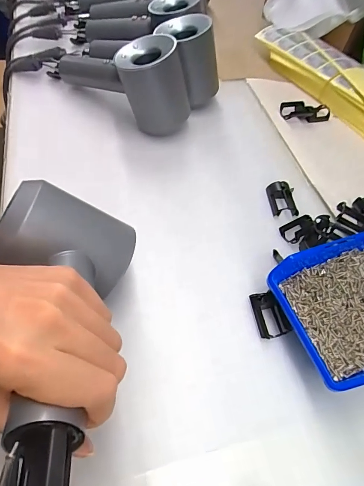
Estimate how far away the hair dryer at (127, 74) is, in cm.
44.8
